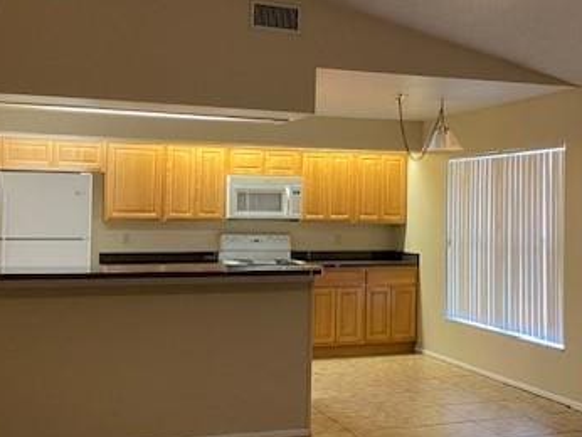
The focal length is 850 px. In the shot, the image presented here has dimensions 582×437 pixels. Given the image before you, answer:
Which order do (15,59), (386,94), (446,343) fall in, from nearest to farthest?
1. (15,59)
2. (386,94)
3. (446,343)

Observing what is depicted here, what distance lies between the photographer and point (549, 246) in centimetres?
614

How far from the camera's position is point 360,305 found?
25.7ft

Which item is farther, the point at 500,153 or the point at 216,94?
the point at 500,153

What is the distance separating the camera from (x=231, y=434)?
16.3 ft

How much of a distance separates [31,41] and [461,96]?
10.0 ft

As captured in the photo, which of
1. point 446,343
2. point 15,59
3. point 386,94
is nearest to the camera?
point 15,59

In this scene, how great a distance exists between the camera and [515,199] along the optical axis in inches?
258

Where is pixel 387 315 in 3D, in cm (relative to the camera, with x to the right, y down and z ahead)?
(91, 91, 793)

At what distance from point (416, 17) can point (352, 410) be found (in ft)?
8.60

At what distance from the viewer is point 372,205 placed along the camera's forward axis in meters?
8.16

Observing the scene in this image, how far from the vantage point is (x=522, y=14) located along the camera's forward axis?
4509 mm

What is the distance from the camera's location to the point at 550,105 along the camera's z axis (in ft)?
19.6

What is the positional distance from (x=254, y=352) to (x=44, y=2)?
226 cm

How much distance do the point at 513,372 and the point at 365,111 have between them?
2.48 meters

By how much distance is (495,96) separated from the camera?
6.10 meters

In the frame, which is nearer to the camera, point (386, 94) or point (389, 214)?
point (386, 94)

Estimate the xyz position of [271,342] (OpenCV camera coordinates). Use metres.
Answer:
(-0.11, 0.73, 5.05)

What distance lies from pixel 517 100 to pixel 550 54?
123cm

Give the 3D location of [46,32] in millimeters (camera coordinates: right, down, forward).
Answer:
(-1274, -972, 4480)

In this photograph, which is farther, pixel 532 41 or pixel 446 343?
pixel 446 343

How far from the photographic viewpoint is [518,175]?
651 centimetres

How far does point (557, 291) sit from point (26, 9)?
3.98 meters
